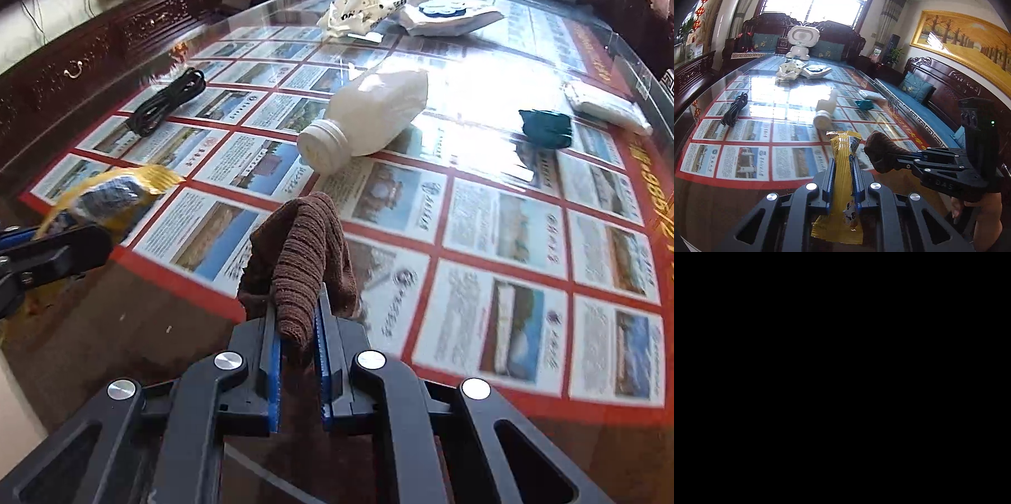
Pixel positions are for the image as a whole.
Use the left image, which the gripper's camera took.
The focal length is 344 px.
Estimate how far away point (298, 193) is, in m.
0.259
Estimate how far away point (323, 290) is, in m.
0.106
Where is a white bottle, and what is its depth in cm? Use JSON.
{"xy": [365, 120], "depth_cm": 24.9}
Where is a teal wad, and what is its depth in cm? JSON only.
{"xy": [546, 128], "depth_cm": 24.6}
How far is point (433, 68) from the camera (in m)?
0.390
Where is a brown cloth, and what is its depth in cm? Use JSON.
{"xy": [303, 259], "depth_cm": 11.1}
